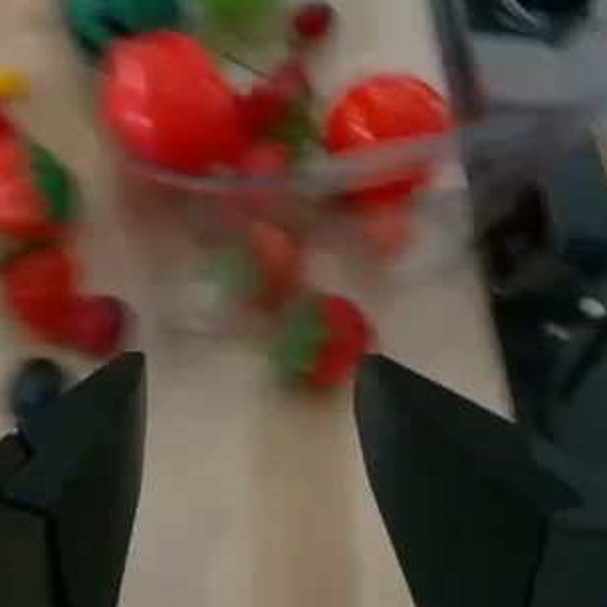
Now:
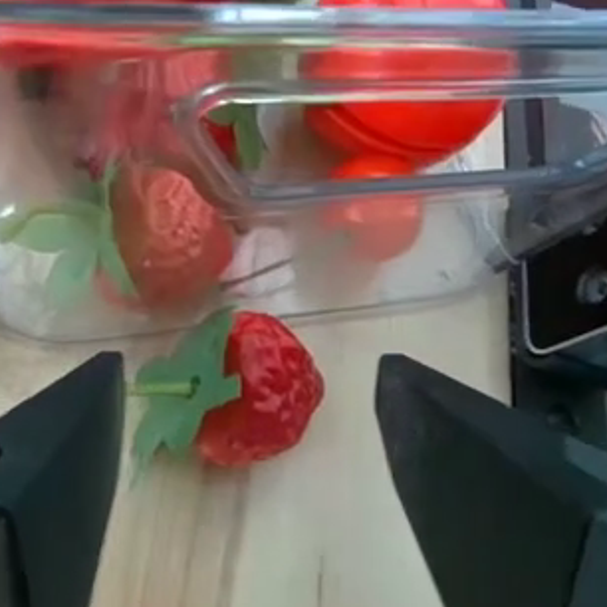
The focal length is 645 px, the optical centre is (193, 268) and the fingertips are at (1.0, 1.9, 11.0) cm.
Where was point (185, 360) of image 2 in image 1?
[294, 326]
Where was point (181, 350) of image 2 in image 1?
[290, 322]
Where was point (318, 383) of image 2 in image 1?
[375, 324]
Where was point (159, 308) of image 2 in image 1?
[267, 306]
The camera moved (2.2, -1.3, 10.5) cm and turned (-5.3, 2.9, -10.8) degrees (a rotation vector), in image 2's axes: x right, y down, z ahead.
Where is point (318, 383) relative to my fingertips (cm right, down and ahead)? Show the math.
In image 1: (375, 324)
Lens distortion: small
With the camera's turn undone = (375, 324) rotated by (5.3, -2.9, 10.8) degrees = (332, 294)
Shift in y = 294 - 383 = -89 px
Pixels from centre = 294 - 268 = 26 px
Depth = (focal length * move down - pixels from centre * move ahead) / shift = (645 * (-1.3) - 26 * 10.5) / (-89) = (-838.5 - 273) / (-89) = -1111.5 / (-89) = 12.5 cm
Right of the camera = (x - centre x) * depth / focal length = (318 - 193) * 12.5 / 645 = 2.4 cm
Down from the camera = (y - centre y) * depth / focal length = (383 - 268) * 12.5 / 645 = 2.2 cm
Offset = (right, down, depth) - fingertips = (2.4, 2.2, 12.5) - (1.0, 1.9, 11.0) = (1.4, 0.3, 1.5) cm
Would closing now pinch that exact spot? maybe
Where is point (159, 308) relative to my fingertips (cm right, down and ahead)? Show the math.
In image 1: (267, 306)
Lens distortion: small
With the camera's turn undone = (267, 306) rotated by (5.3, -2.9, 10.8) degrees = (231, 257)
Shift in x = 231 - 159 = 72 px
Pixels from centre = 231 - 193 = 38 px
Depth = (focal length * move right - pixels from centre * move ahead) / shift = (645 * 2.2 - 38 * 10.5) / 72 = (1419 - 399) / 72 = 1020 / 72 = 14.2 cm
Right of the camera = (x - centre x) * depth / focal length = (159 - 193) * 14.2 / 645 = -0.7 cm
Down from the camera = (y - centre y) * depth / focal length = (308 - 268) * 14.2 / 645 = 0.9 cm
Offset = (right, down, depth) - fingertips = (-0.7, 0.9, 14.2) - (1.0, 1.9, 11.0) = (-1.7, -1.0, 3.2) cm
Would closing now pinch that exact spot? no
